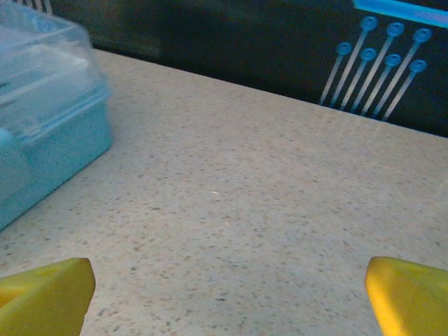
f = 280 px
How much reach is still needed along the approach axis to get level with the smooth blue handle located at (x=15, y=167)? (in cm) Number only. 11.1
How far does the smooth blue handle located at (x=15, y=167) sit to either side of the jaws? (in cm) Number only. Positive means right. -15.6
